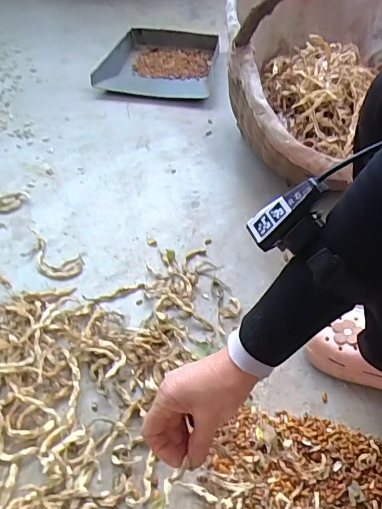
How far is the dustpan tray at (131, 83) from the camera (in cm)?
118.8
